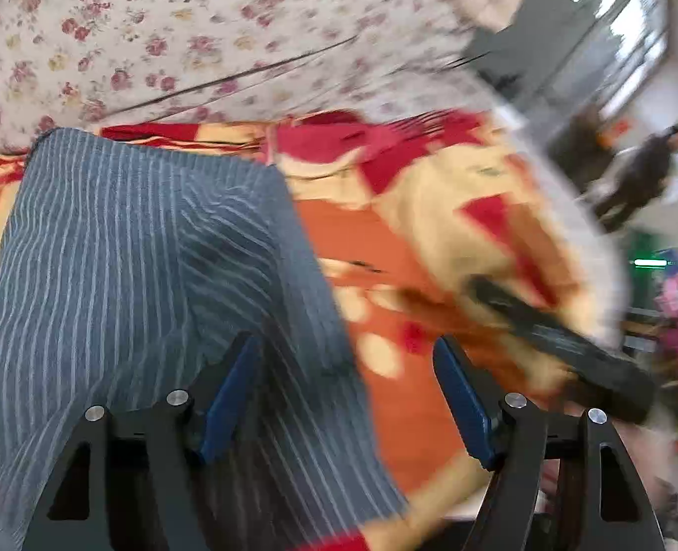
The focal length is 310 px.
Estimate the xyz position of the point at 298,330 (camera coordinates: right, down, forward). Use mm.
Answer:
(-23, 32, 176)

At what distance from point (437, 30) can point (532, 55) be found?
0.391 metres

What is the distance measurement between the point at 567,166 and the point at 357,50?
3.379 metres

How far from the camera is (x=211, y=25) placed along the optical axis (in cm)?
27.9

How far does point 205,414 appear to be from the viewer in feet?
0.223

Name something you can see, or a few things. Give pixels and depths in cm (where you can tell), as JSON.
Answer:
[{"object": "blanket", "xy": [472, 216], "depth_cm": 32.9}, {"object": "striped garment", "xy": [151, 287]}]

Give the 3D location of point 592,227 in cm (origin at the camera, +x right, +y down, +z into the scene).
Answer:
(53.6, -9.7, 48.0)

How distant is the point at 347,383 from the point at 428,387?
0.106m

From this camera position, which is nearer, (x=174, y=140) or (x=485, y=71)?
(x=174, y=140)

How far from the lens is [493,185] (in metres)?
0.344

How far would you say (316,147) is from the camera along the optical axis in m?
0.371

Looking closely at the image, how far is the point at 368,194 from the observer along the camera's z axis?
14.38 inches

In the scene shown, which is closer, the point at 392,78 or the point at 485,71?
the point at 392,78

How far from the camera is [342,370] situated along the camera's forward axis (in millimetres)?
174

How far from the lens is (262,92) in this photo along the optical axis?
36.8 centimetres

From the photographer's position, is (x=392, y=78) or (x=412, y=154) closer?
(x=412, y=154)

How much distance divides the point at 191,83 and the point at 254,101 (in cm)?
9.8

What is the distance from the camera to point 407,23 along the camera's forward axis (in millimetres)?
421
